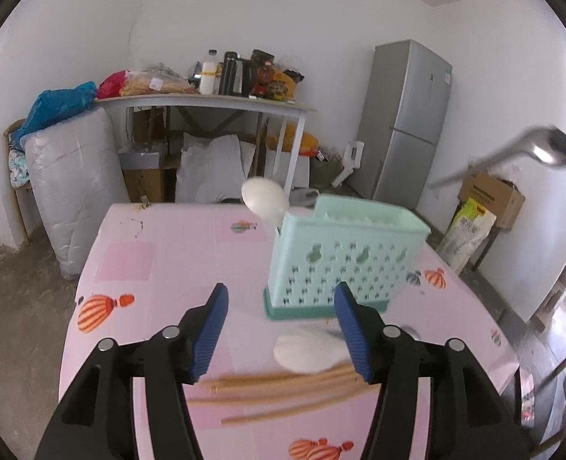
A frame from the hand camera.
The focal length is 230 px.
Which one is more in the foreground, the mint-green perforated plastic utensil caddy or the spot at (454, 234)? -> the mint-green perforated plastic utensil caddy
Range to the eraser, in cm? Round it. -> I don't see the eraser anywhere in the frame.
Which is closest to the camera between the pink balloon-print tablecloth at pixel (160, 277) and the spot at (244, 219)? -> the pink balloon-print tablecloth at pixel (160, 277)
